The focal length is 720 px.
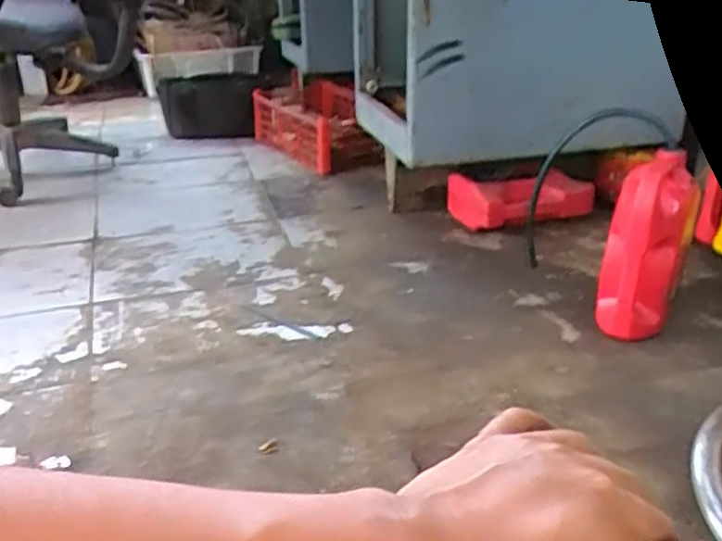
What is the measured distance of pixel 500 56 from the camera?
113.1 centimetres

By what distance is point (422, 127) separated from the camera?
3.821 feet

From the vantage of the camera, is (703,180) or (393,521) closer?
(393,521)

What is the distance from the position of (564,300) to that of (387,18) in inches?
22.76

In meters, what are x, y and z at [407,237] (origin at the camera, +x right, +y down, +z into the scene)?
(0.089, -0.063, 1.389)

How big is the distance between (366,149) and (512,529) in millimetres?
1376

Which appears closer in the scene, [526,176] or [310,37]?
[526,176]

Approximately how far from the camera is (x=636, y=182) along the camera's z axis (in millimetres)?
984

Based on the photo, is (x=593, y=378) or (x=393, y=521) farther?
(x=593, y=378)

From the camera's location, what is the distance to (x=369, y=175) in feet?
5.202

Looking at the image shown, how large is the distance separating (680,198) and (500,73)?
0.346 metres

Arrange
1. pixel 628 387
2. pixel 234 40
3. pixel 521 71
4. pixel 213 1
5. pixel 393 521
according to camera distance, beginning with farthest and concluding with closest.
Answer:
pixel 234 40 > pixel 213 1 > pixel 521 71 > pixel 628 387 > pixel 393 521

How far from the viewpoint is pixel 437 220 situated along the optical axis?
1.418 metres

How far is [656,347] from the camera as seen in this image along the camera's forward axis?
109.0 cm

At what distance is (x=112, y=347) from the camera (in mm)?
1125

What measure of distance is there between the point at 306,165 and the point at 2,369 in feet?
2.664

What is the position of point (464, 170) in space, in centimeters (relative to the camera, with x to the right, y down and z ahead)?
(19.0, -18.2, 131.7)

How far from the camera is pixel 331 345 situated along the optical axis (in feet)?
3.656

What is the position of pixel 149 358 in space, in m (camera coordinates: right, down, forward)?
(-0.322, 0.135, 1.100)

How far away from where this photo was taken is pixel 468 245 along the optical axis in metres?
1.336

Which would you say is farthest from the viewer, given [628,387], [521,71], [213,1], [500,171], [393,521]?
[213,1]

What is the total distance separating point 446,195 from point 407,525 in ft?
3.777

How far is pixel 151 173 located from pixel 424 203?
614 mm
